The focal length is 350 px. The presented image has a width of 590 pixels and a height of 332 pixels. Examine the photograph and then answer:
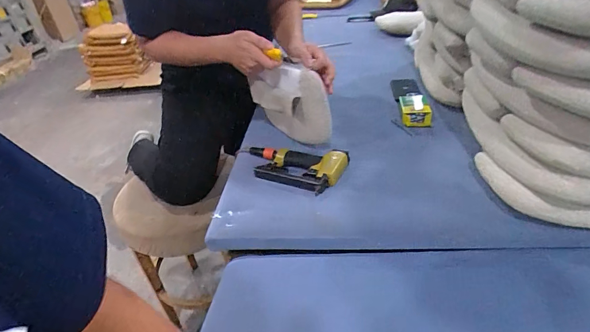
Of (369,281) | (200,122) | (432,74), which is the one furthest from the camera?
(200,122)

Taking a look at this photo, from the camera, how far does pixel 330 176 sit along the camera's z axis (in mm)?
782

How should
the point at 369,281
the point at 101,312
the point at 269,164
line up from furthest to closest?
1. the point at 269,164
2. the point at 369,281
3. the point at 101,312

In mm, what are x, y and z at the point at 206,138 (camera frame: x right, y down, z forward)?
(-341, -105, 1365)

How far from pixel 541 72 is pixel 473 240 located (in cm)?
31.2

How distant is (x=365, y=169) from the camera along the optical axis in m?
0.82

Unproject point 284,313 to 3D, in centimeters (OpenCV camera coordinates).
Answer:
(-1.9, 27.6, 66.3)

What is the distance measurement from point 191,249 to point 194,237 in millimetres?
36

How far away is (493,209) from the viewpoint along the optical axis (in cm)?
67.9

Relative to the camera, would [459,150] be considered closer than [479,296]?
No

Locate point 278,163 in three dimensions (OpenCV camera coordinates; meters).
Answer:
(-0.040, -0.005, 0.874)

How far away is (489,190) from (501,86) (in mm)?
201

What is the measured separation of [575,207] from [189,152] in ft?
4.07

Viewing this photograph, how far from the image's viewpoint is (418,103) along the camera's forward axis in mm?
1004

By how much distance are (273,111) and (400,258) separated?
519 millimetres

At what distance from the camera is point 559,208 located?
23.46 inches

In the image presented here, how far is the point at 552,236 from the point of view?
625mm

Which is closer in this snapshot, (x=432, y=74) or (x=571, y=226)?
(x=571, y=226)

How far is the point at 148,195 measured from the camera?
117.0 centimetres

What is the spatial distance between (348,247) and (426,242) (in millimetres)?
150

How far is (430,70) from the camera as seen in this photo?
1.03m

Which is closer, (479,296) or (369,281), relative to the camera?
(479,296)

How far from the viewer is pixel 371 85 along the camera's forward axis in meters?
1.27
